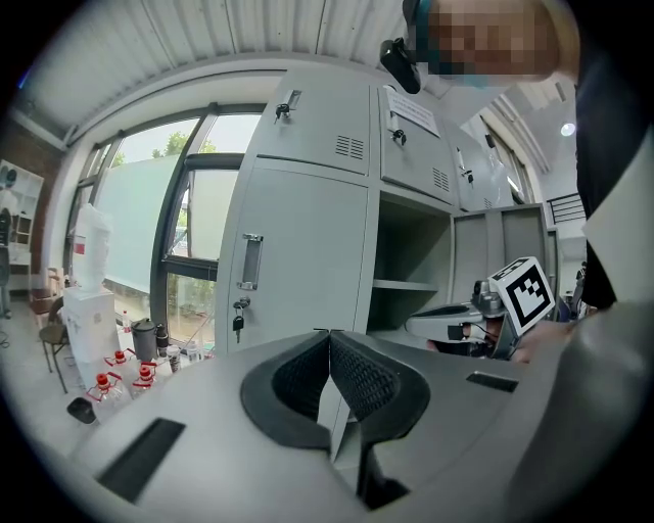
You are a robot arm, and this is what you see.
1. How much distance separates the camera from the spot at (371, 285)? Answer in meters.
approx. 0.325 meters
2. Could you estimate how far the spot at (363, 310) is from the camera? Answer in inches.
approx. 12.6 inches
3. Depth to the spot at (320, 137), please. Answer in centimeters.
approx. 32.4 centimeters
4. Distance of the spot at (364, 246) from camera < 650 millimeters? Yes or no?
yes
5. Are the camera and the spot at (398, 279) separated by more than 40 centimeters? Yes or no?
yes
